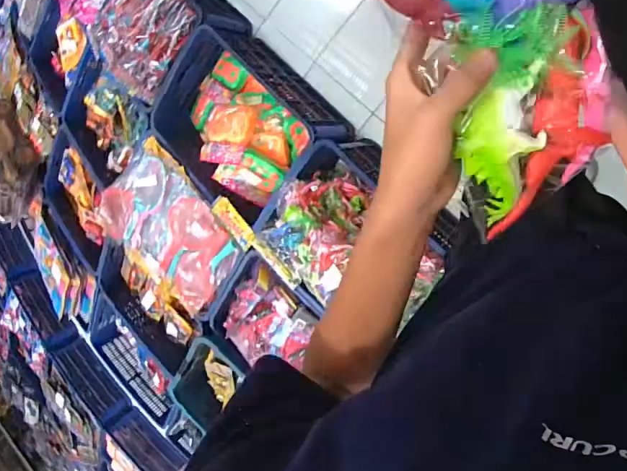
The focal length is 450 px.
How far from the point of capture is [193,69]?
4.727ft

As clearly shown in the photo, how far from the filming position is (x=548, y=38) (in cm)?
23.6

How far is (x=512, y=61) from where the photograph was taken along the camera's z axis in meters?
0.245

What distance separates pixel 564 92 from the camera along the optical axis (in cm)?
24.8

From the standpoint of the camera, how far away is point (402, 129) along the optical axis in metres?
0.261

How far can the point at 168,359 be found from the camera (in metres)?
1.974

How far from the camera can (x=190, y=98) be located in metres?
1.530

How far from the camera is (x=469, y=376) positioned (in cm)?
28.3

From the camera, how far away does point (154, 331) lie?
6.421 ft
